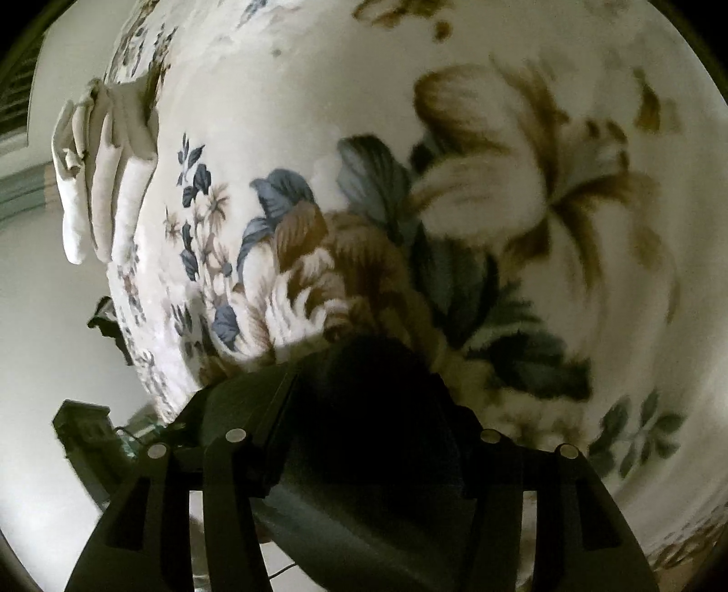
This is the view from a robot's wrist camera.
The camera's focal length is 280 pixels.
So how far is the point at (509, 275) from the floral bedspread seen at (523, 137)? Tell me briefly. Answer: 6.0 centimetres
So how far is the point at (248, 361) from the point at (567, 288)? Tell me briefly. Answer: 22.7 centimetres
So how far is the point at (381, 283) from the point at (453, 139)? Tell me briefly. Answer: 7.7 centimetres
